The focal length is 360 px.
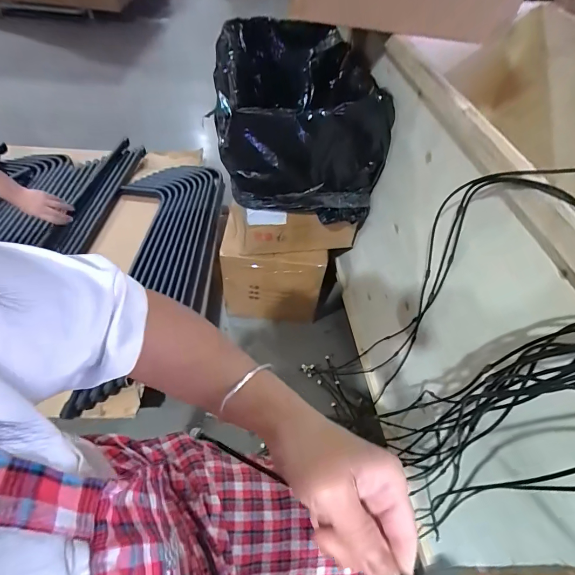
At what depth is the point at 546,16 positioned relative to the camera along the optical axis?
941 mm

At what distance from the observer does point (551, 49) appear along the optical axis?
996 mm

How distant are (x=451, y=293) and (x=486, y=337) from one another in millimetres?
111

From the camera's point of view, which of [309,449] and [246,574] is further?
[246,574]

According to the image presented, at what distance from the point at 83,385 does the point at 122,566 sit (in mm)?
161

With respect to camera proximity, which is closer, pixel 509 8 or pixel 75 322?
pixel 75 322

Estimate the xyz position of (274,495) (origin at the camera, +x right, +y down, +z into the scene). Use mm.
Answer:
(-16, 246, 419)

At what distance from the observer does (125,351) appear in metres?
0.273

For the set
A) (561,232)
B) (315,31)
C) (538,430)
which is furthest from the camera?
(315,31)

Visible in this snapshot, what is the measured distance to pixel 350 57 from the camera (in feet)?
3.012

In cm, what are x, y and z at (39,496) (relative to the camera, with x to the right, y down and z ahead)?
(-10.4, 8.8, 14.9)

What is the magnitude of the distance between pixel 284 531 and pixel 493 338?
38.5 centimetres

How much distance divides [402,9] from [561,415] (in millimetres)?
766

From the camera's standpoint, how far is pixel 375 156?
81.5 centimetres

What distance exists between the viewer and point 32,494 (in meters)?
0.148

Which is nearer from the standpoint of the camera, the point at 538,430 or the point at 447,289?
the point at 538,430

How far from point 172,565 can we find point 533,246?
49.0 centimetres

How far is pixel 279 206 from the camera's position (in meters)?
0.879

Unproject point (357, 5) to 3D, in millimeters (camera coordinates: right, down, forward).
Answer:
(142, -573, 721)

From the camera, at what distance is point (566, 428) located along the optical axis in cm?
41.3

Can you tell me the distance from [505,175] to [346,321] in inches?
32.95

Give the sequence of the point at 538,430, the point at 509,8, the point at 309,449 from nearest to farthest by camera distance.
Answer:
the point at 309,449
the point at 538,430
the point at 509,8

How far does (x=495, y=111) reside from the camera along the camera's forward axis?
119.9 centimetres
